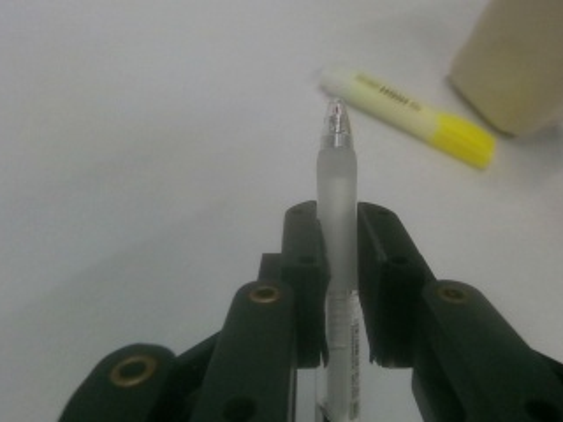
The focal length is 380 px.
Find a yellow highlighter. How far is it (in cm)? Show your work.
Pixel: (447, 130)
Endpoints: (323, 72), (491, 153)
Size in pixels = sqrt((491 - 323)^2 + (153 - 72)^2) = 187 px
Real size ≈ 11.9 cm
Depth = focal length * real size / size in pixels = 380 * 11.9 / 187 = 24.2 cm
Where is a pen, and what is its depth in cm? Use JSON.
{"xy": [338, 387], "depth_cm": 8.5}
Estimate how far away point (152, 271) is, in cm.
15.9
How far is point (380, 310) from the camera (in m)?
0.075
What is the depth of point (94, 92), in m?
0.201
